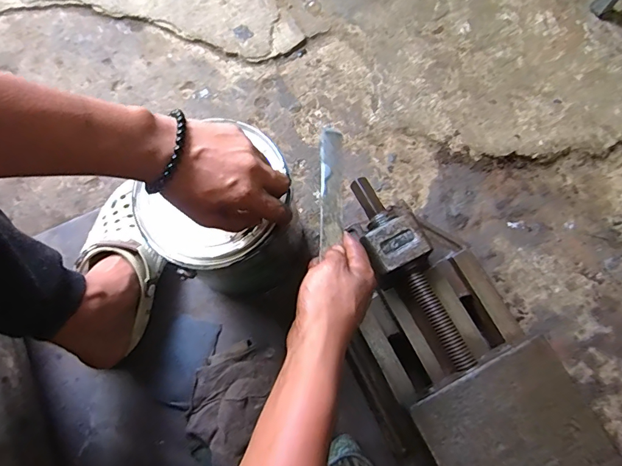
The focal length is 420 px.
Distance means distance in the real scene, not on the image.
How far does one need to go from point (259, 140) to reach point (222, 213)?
0.113 metres

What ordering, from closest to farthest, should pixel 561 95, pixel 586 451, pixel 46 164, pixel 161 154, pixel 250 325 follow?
1. pixel 46 164
2. pixel 161 154
3. pixel 586 451
4. pixel 250 325
5. pixel 561 95

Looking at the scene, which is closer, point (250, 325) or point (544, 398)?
point (544, 398)

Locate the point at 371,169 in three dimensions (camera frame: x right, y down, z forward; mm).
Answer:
(98, -103, 681)

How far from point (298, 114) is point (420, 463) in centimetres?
54.4

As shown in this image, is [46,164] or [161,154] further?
[161,154]

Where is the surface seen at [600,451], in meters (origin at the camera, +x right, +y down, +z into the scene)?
(0.313, 0.236, 0.456)

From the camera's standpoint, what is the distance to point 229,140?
0.355 metres

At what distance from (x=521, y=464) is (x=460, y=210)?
355 mm

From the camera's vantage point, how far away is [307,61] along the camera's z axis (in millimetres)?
741

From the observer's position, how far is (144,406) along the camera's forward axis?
567 mm

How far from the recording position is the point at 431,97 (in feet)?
2.312

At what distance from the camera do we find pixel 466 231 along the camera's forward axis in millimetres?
653

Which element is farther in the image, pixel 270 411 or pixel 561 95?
pixel 561 95

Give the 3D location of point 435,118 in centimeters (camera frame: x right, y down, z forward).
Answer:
(20.4, -18.9, 69.5)

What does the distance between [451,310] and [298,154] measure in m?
0.337

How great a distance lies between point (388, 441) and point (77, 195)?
23.11 inches

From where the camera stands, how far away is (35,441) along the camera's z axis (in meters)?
0.483

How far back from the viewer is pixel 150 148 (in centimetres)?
31.6

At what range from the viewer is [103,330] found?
492mm

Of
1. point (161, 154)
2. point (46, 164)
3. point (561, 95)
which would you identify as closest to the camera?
point (46, 164)

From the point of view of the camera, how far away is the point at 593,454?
454mm

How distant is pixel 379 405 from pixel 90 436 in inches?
15.20
